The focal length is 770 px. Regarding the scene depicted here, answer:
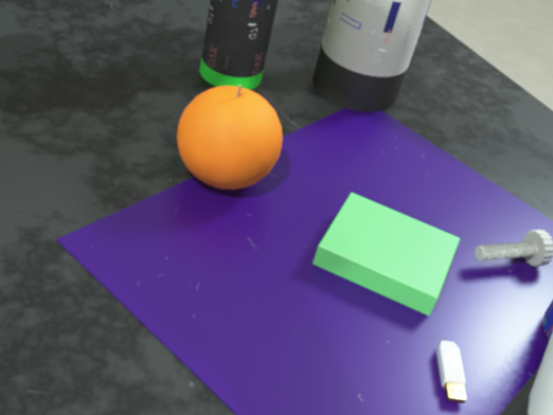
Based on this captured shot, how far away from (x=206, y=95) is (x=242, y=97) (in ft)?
0.091

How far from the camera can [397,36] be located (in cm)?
70.1

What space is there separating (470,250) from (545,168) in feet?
0.562

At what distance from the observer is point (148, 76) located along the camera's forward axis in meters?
0.724

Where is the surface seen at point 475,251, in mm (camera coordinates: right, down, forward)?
(155, 34, 601)

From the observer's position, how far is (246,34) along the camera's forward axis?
697 millimetres

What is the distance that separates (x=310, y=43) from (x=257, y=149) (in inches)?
11.85

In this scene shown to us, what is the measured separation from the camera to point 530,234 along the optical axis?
61.8cm

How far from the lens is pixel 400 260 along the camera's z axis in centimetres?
56.3

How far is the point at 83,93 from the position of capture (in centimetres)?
68.2

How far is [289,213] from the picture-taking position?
0.611 meters

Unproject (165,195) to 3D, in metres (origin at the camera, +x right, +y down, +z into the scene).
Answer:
(-0.086, -0.009, 0.597)

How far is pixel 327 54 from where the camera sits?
73.7cm

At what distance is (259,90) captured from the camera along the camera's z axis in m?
0.744

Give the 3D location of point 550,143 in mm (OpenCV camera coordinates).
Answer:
(276, -65, 778)
